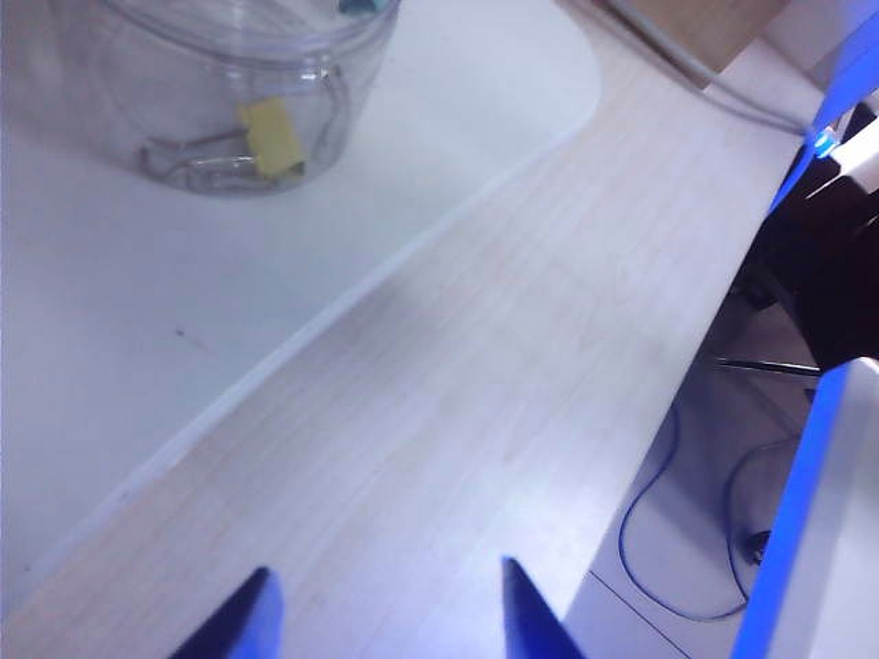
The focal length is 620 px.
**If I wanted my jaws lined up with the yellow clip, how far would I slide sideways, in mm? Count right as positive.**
-54

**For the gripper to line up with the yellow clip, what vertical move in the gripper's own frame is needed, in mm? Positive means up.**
+29

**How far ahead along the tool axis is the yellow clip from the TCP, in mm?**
161

